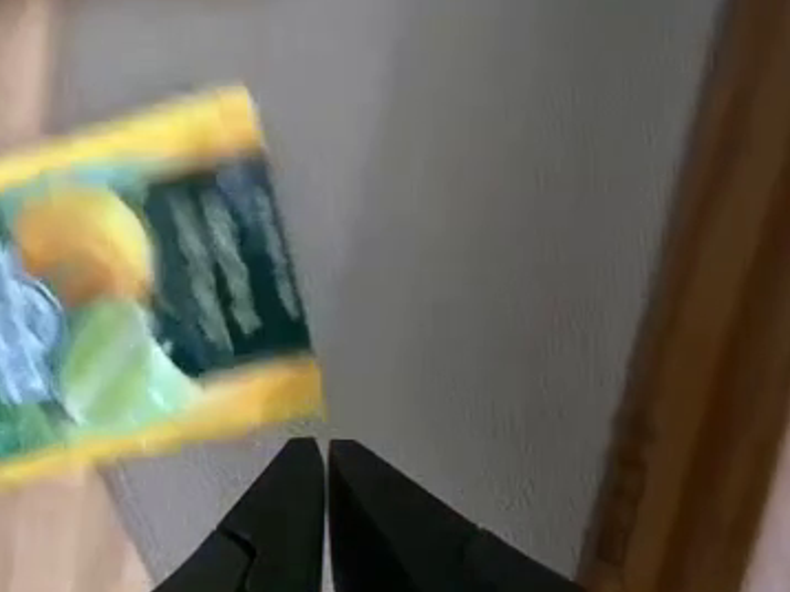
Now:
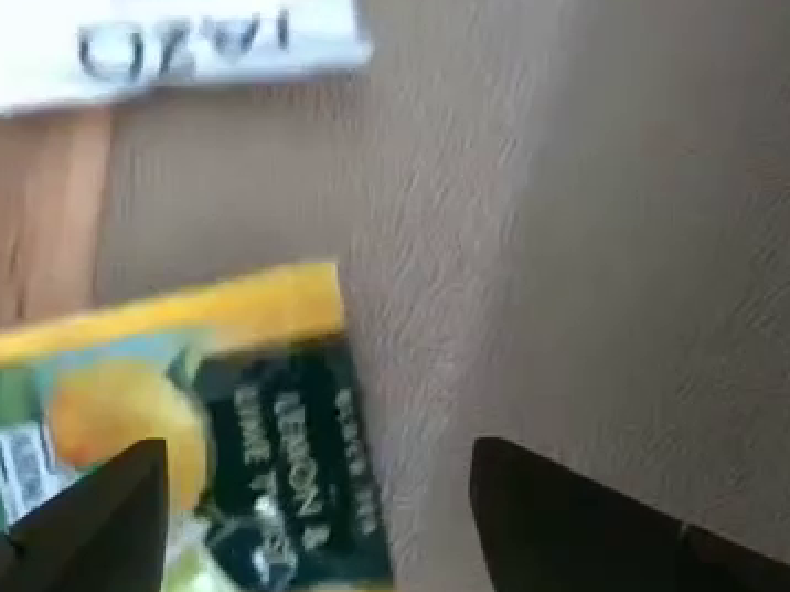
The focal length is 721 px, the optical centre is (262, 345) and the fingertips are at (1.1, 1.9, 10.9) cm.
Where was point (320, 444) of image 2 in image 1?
[246, 242]
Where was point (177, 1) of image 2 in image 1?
out of view
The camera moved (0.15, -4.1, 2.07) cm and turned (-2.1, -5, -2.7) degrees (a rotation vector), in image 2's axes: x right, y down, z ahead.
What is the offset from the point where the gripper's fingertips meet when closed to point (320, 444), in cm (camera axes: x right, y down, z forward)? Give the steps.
In image 1: (246, 242)
Lens distortion: small
With the camera's turn undone = (246, 242) rotated by (2.1, 5, 2.7) degrees = (315, 215)
Shift in y = 215 − 444 = -229 px
Pixels from centre = 215 − 345 = -130 px
Depth = (focal length × move down − pixels from centre × move ahead) / shift = (721 × (-4.1) − (-130) × 2.07) / (-229) = (-2956.1 − (-269.1)) / (-229) = -2687 / (-229) = 11.7 cm
Right of the camera = (x − centre x) × depth / focal length = (320 − 262) × 11.7 / 721 = 0.9 cm
Down from the camera = (y − centre y) × depth / focal length = (444 − 345) × 11.7 / 721 = 1.6 cm
Offset = (right, down, depth) − fingertips = (0.9, 1.6, 11.7) − (1.1, 1.9, 10.9) = (-0.2, -0.3, 0.8) cm
Between the fingers? maybe
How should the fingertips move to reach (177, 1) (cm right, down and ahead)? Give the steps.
In image 1: out of view, so can't triangulate
Depth ≈ 10.8 cm
Right of the camera = (x − centre x) × depth / focal length = (177 − 262) × 10.8 / 721 = -1.3 cm
Down from the camera = (y − centre y) × depth / focal length = (1 − 345) × 10.8 / 721 = -5.2 cm
Offset = (right, down, depth) − fingertips = (-1.3, -5.2, 10.8) − (1.1, 1.9, 10.9) = (-2.4, -7.1, -0.1) cm
Between the fingers? no
